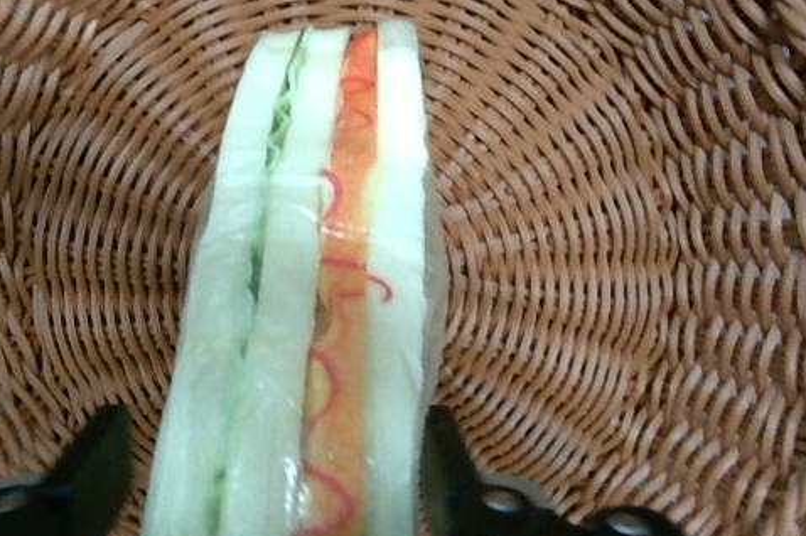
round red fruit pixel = Can't see any round red fruit.
claw alignment to the sandwich at (306,312) (m; count right and up as positive) = [0.008, 0.039]
